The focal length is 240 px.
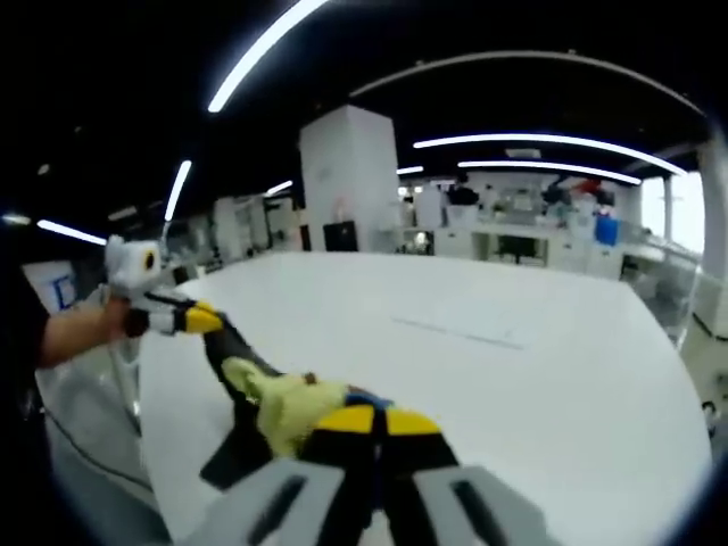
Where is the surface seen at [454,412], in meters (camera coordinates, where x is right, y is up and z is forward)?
(0.105, -0.153, 0.272)

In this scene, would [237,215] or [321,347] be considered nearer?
[321,347]

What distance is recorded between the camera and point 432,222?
7.834ft

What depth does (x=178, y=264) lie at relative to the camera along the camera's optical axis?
3.977 meters

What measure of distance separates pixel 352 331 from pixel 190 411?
1.211 feet

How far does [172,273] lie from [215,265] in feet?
3.747

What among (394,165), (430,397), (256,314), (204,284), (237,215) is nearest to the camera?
(430,397)

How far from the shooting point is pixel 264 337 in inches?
20.29

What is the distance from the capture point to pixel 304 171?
9.780 ft

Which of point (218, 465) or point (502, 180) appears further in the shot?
point (502, 180)

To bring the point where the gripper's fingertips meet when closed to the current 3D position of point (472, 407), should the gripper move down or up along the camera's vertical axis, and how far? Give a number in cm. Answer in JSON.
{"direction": "down", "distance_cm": 9.4}

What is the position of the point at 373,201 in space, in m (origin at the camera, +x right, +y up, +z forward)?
(-0.002, 1.196, 2.902)

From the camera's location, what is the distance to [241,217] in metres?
5.005

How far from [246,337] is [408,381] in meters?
0.408

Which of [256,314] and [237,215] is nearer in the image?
[256,314]

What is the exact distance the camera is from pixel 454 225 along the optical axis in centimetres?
231.0

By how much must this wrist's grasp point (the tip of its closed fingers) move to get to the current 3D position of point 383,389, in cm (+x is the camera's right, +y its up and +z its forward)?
(0.4, -8.4, 20.5)

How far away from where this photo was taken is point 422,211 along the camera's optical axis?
2.400m

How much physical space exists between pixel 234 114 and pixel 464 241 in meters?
3.432

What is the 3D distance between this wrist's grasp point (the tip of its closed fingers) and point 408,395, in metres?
0.211

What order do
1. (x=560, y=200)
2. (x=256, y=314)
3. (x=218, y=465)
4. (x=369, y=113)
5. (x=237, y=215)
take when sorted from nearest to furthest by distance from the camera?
(x=218, y=465) → (x=256, y=314) → (x=369, y=113) → (x=560, y=200) → (x=237, y=215)

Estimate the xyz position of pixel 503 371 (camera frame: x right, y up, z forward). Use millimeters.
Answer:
(206, -121, 327)

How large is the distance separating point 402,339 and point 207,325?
34.6cm

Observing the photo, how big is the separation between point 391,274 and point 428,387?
24.36 inches

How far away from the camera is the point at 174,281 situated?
3824 millimetres

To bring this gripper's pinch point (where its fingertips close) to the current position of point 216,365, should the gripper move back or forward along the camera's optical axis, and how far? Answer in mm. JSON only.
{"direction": "forward", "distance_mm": 90}

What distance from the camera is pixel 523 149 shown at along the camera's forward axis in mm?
4326
